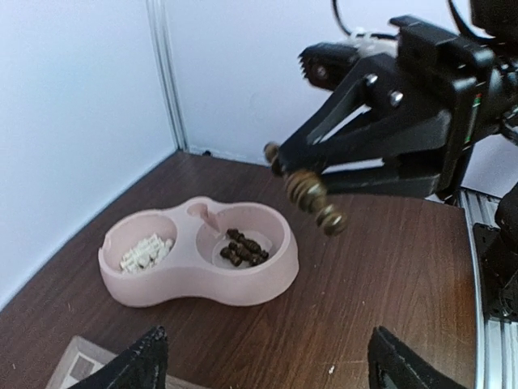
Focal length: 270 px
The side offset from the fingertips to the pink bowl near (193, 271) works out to 9.6 cm to the left.
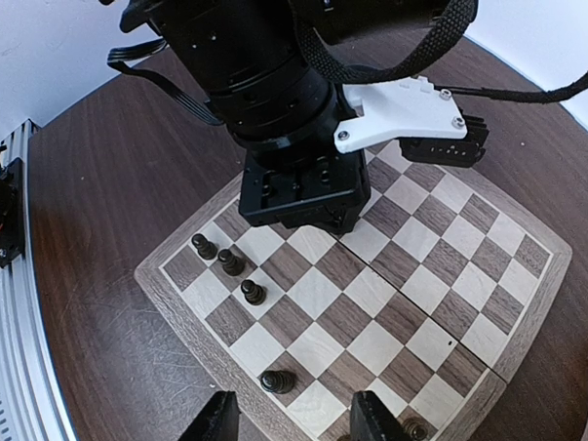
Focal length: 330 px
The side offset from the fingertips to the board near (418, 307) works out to 9.4 cm to the right.
